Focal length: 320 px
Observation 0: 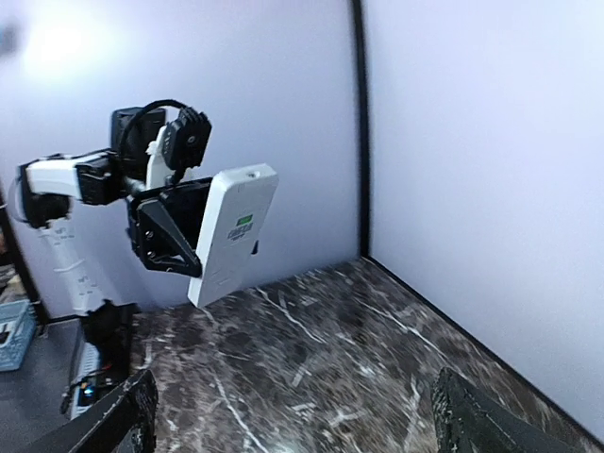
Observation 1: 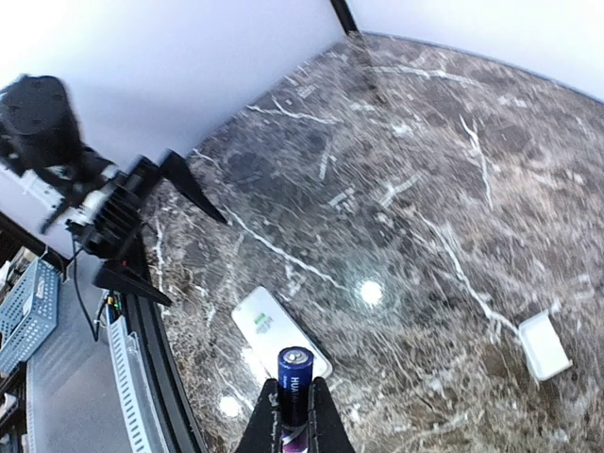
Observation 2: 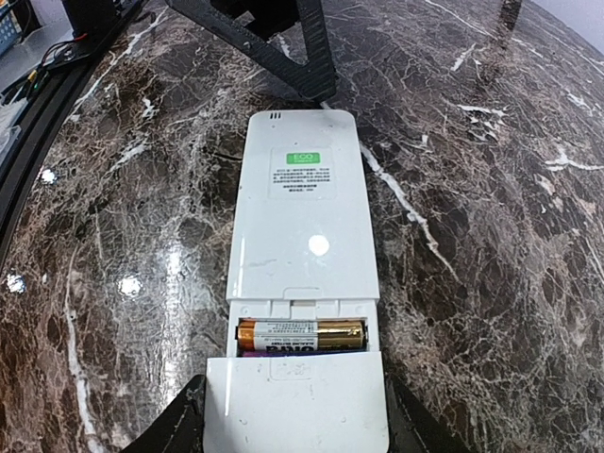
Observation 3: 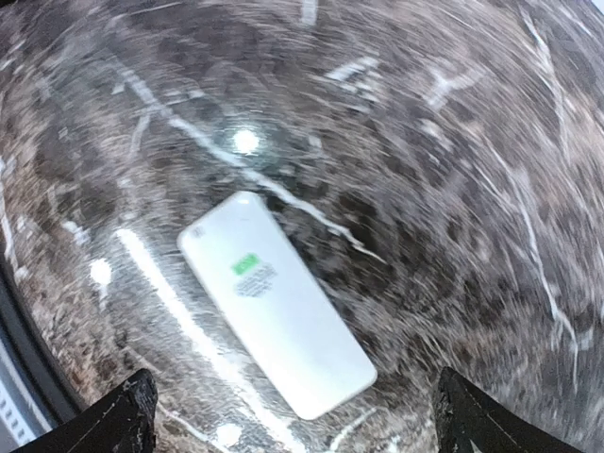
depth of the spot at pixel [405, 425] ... 0.182 m
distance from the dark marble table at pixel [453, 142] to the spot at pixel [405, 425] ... 0.199 m
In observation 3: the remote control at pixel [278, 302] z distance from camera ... 0.178 m
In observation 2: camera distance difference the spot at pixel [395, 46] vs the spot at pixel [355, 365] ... 0.149 m
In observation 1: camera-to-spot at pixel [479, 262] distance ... 0.292 m
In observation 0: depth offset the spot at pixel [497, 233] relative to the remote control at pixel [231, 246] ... 0.277 m
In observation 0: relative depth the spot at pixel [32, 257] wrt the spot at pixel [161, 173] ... 0.358 m
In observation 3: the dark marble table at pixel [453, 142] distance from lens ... 0.203 m
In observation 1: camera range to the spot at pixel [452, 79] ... 0.465 m
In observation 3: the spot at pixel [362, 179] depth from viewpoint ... 0.202 m
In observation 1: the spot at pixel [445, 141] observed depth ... 0.400 m
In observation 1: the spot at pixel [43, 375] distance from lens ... 0.520 m
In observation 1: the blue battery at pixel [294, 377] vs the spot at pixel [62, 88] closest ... the blue battery at pixel [294, 377]
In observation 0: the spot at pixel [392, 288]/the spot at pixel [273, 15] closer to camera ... the spot at pixel [273, 15]
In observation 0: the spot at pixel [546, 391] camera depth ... 0.435 m
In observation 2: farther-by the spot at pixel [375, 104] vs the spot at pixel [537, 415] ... 0.102 m
